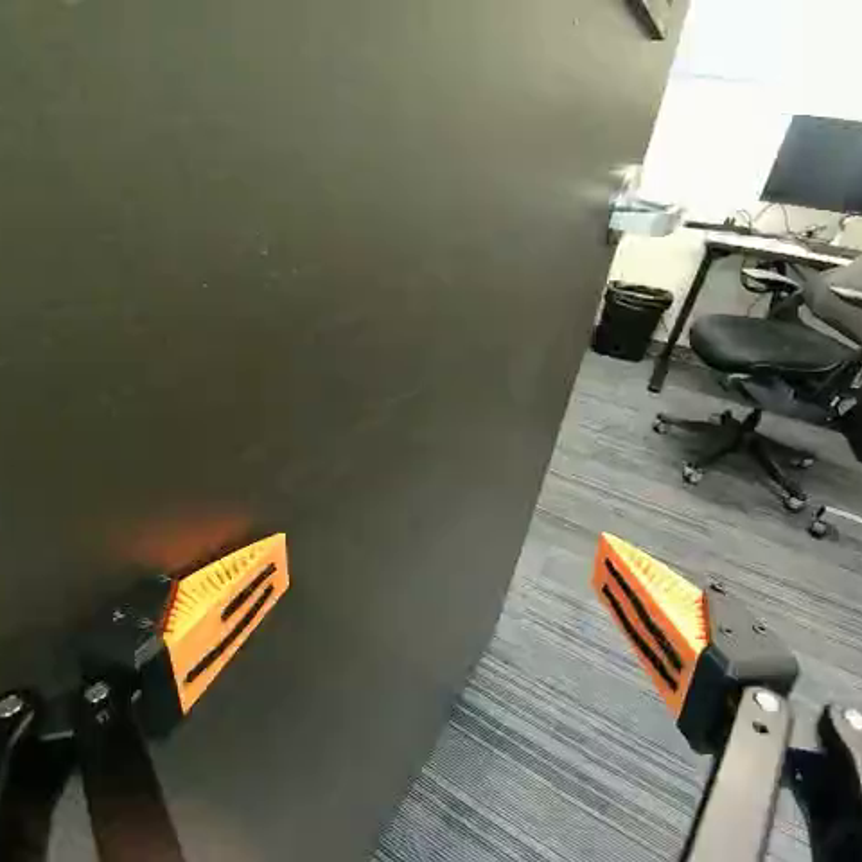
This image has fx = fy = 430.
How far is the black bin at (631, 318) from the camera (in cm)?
247.7
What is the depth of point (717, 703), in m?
0.107
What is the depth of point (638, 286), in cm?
260.9
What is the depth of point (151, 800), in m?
0.083
